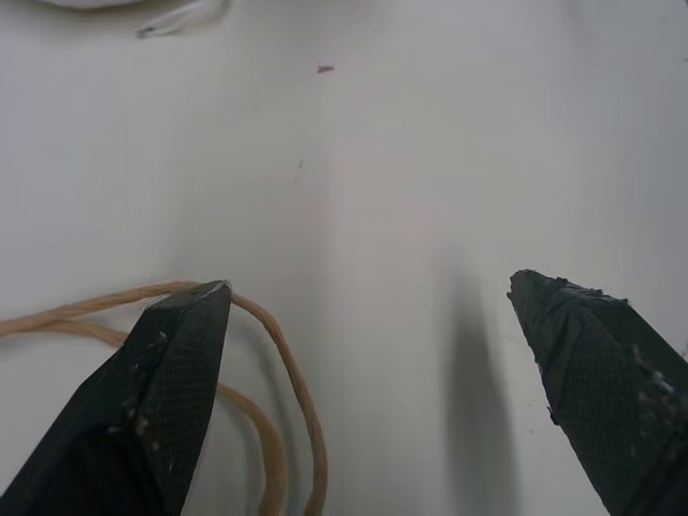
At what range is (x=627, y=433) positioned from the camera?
65 millimetres

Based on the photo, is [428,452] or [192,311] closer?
[192,311]

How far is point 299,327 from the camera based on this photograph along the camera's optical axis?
130mm

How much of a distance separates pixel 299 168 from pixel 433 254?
5.9 centimetres

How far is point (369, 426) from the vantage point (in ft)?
0.389

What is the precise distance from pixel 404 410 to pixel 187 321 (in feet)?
0.239

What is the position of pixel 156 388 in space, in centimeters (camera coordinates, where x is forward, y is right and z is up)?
(6.3, -2.8, -2.0)

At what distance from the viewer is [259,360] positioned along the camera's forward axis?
0.123m

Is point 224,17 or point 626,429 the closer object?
point 626,429

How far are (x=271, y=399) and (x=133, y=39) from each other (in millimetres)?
169

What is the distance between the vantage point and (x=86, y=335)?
120 mm

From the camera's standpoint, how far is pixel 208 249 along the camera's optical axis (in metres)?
0.140

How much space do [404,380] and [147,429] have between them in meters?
0.081

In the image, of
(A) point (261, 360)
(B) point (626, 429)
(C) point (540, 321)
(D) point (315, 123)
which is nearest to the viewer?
(B) point (626, 429)

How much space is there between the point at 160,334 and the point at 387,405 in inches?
2.91

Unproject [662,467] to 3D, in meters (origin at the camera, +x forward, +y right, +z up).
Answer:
(0.059, 0.045, -0.030)

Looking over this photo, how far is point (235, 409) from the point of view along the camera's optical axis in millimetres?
115

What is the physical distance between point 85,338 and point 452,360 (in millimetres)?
107

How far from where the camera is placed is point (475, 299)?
0.139m

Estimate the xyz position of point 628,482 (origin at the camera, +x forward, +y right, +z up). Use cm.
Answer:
(6.5, 4.5, -3.5)

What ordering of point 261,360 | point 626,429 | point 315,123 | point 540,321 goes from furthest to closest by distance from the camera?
point 315,123
point 261,360
point 540,321
point 626,429

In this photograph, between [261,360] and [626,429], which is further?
[261,360]

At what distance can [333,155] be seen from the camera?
163 mm
